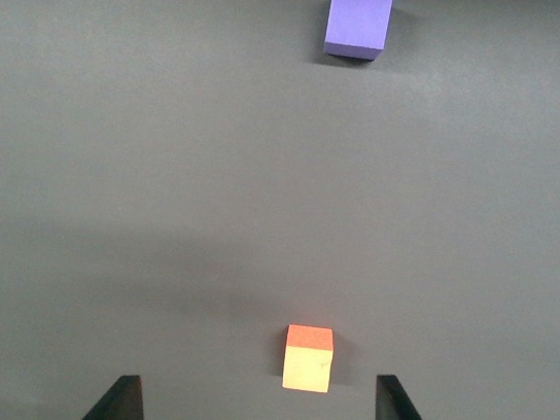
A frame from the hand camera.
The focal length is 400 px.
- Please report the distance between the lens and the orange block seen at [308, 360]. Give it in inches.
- 20in.
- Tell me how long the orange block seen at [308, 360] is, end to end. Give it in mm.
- 84mm.
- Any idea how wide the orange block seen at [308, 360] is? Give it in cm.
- 6cm.
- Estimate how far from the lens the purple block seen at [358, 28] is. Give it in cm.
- 41cm.
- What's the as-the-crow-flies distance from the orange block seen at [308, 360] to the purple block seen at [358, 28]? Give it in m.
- 0.39m.
